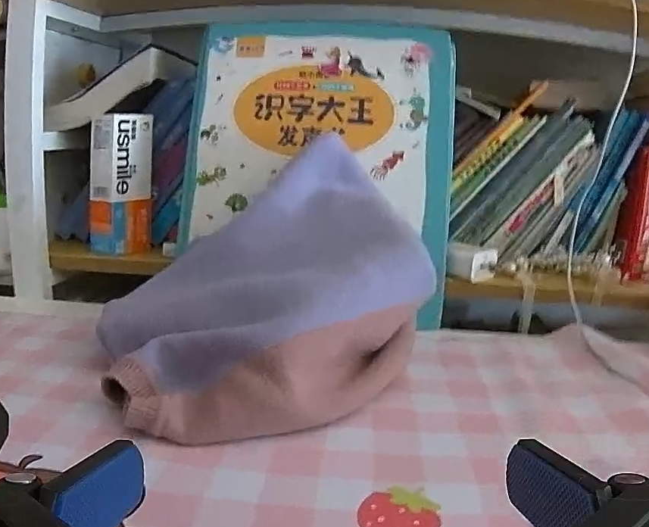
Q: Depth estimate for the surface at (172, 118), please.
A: 57.3 cm
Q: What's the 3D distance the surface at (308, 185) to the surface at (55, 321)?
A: 25.4 cm
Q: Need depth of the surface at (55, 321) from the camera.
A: 46.5 cm
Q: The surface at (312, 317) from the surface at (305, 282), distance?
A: 3.3 cm
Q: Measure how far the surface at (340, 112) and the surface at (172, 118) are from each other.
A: 18.9 cm
